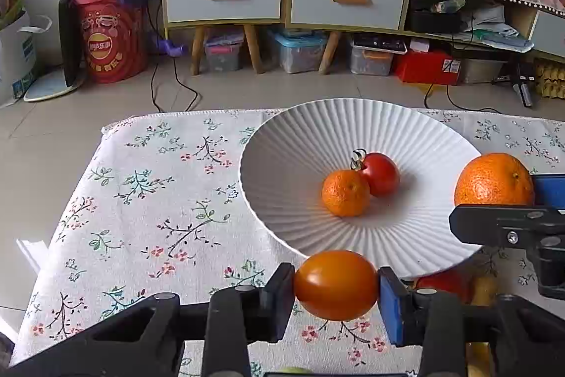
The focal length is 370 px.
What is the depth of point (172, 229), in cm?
27.6
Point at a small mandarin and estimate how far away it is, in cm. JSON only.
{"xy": [344, 193], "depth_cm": 27.9}
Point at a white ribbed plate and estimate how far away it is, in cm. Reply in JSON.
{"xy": [292, 157], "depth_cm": 31.8}
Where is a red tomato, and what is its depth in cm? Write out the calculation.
Pixel: (379, 174)
Opposite edges: (371, 153), (390, 194)
Size in the image = √((390 − 371)² + (194 − 153)²) = 45 px
True size ≈ 3.8 cm
Distance from the camera = focal length × true size ÷ size in the image = 370 × 3.8 ÷ 45 = 31.2 cm
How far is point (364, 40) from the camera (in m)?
1.19
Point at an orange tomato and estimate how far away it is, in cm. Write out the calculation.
Pixel: (335, 284)
Opposite edges: (334, 250), (337, 321)
Size in the image = √((337 − 334)² + (321 − 250)²) = 71 px
True size ≈ 3.0 cm
Distance from the camera = focal length × true size ÷ size in the image = 370 × 3.0 ÷ 71 = 15.6 cm
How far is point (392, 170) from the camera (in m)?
0.31
